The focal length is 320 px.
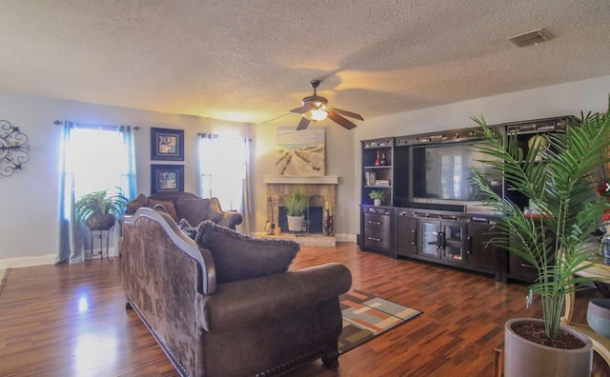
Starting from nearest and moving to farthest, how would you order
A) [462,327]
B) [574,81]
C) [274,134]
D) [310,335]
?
1. [310,335]
2. [462,327]
3. [574,81]
4. [274,134]

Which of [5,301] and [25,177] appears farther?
[25,177]

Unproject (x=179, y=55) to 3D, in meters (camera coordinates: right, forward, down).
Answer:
(-1.21, 3.11, -1.28)

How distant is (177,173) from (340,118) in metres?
3.43

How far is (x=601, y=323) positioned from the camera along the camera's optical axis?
79.8 inches

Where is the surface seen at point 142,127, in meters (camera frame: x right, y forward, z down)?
(-2.78, 5.53, -1.05)

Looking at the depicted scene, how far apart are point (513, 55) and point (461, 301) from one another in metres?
2.48

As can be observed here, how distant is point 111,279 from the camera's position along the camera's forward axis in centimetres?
404

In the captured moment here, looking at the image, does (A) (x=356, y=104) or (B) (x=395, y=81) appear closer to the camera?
(B) (x=395, y=81)

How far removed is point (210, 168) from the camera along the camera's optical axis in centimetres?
632

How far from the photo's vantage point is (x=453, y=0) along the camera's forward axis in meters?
2.19

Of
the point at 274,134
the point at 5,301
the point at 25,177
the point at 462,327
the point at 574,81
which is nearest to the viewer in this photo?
the point at 462,327

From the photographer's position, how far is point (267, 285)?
1798 millimetres

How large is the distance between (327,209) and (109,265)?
3.75m

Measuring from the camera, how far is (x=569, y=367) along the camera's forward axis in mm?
1274

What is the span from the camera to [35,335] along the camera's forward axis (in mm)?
2562

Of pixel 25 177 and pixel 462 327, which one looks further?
pixel 25 177

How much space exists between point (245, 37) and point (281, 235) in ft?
14.2

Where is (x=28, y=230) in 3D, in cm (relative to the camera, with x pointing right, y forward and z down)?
(-405, 473, 62)

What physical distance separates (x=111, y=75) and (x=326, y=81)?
2.49 metres

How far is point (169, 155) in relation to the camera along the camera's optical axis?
579 centimetres

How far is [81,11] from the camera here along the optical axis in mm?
2322

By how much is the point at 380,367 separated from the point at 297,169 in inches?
189
